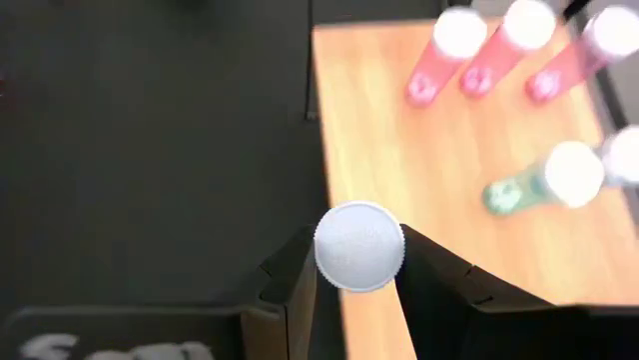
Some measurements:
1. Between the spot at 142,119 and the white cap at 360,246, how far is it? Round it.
approximately 36 cm
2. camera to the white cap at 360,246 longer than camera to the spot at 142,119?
no
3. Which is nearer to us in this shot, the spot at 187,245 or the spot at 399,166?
the spot at 399,166
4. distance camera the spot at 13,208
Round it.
approximately 34 cm
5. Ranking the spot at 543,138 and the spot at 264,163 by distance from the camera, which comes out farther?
the spot at 264,163
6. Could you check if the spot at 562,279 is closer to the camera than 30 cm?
yes
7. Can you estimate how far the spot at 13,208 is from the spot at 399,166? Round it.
approximately 40 cm
